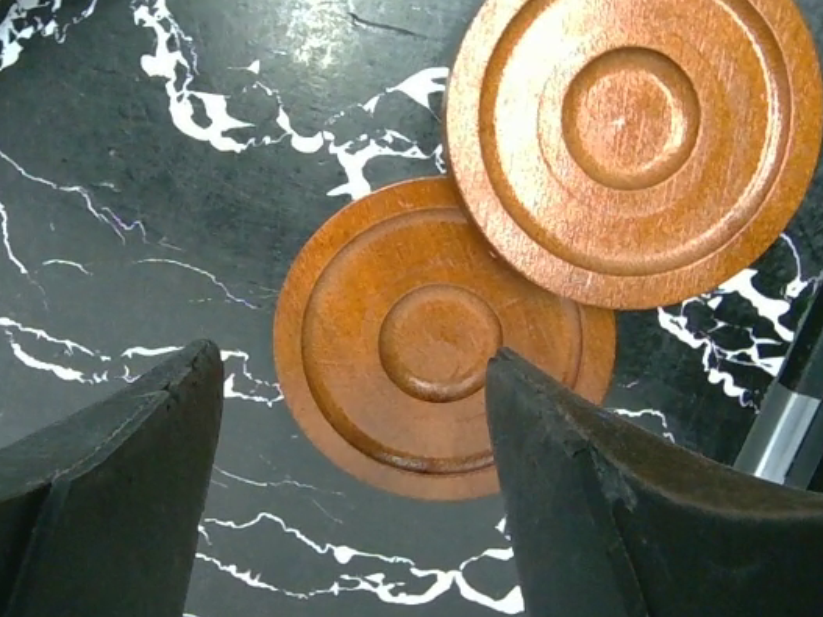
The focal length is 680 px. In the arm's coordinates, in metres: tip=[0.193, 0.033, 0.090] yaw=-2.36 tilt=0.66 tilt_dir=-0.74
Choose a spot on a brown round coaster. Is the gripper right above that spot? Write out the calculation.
Brown round coaster: pixel (634, 121)
Spot straight below the gripper: (363, 285)
Offset right in the picture ≈ 0.078 m
Offset up in the picture ≈ 0.051 m
Picture right, in the arm's axes = (cos(yaw), sin(yaw)) = (cos(-2.36), sin(-2.36)) = (-0.710, -0.704)
Picture up, in the arm's axes = (-sin(yaw), cos(yaw)) = (0.704, -0.710)
Move = offset right × picture right + offset up × picture up = 0.078 × (-0.710, -0.704) + 0.051 × (0.704, -0.710) = (-0.019, -0.091) m
Target = tip + move = (0.193, 0.033) + (-0.019, -0.091) = (0.174, -0.058) m
Distance to move = √((-0.019)² + (-0.091)²) = 0.093 m
Lined up (within 0.02 m)? 0.093 ≥ 0.02, so no
